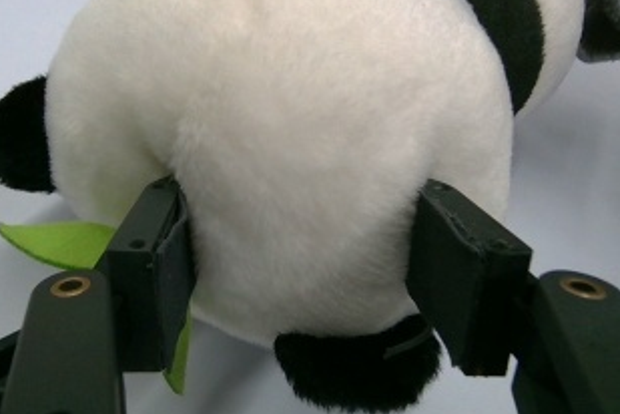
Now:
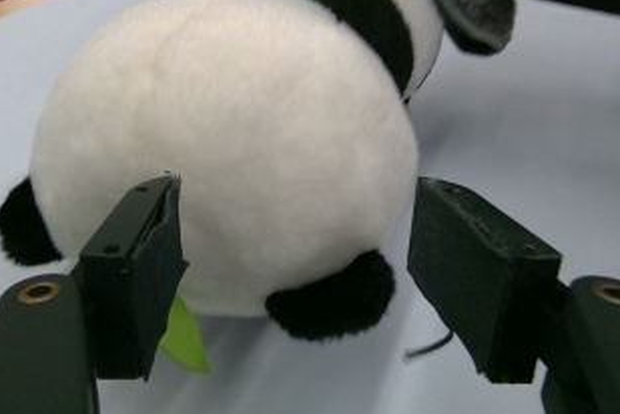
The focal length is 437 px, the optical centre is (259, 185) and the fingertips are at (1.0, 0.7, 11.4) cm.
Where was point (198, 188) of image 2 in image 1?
[258, 188]
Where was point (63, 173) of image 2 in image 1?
[100, 106]
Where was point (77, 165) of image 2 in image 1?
[119, 103]
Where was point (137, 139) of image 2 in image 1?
[202, 96]
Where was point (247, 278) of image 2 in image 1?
[267, 306]
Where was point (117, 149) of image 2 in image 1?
[172, 100]
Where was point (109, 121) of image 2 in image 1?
[174, 56]
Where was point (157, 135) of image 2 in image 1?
[231, 100]
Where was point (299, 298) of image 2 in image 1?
[320, 349]
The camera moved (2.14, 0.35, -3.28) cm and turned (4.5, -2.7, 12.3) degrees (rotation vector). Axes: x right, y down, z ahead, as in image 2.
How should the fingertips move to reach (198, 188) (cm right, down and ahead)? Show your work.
Match in image 1: (258, 188)
Lens distortion: small
Without the rotation = (258, 188) rotated by (-4.5, 2.7, -12.3) degrees = (283, 220)
Disparity in x = 283 − 198 = 85 px
Pixels from centre = 283 − 259 = 24 px
Depth = (focal length × move right − pixels from centre × move ahead) / disparity = (437 × 2.14 − 24 × (-3.28)) / 85 = (935.18 − (-78.72)) / 85 = 1013.9 / 85 = 11.9 cm
Right of the camera = (x − centre x) × depth / focal length = (198 − 259) × 11.9 / 437 = -1.7 cm
Down from the camera = (y − centre y) × depth / focal length = (188 − 185) × 11.9 / 437 = 0.1 cm
From the fingertips = (right, down, depth) − fingertips = (-1.7, 0.1, 11.9) − (1.0, 0.7, 11.4) = (-2.7, -0.6, 0.5) cm
If I closed now, would that point be between the fingertips? maybe
